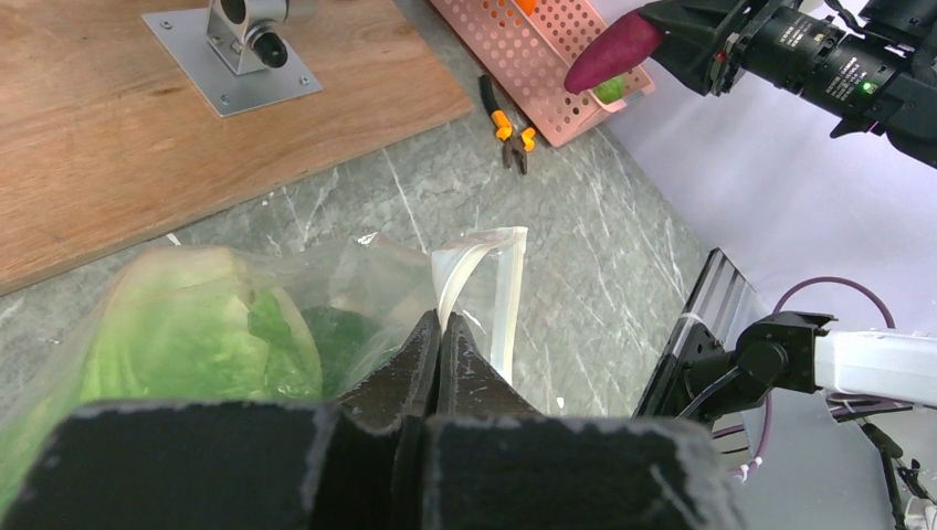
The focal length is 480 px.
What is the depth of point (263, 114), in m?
0.381
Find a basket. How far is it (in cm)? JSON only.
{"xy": [525, 46], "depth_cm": 54.7}
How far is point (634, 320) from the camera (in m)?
0.552
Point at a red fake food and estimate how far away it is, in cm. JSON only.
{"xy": [629, 41], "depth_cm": 45.5}
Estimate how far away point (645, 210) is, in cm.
67.6
